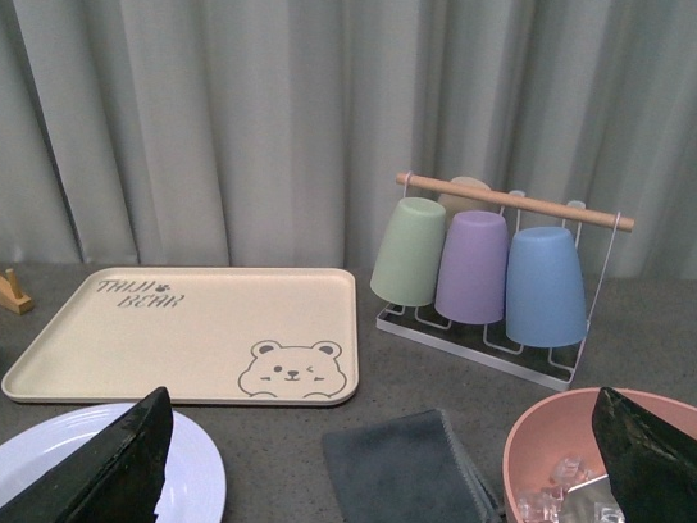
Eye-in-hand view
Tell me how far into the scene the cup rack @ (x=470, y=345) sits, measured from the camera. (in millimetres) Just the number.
597

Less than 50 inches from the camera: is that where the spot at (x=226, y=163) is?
Yes

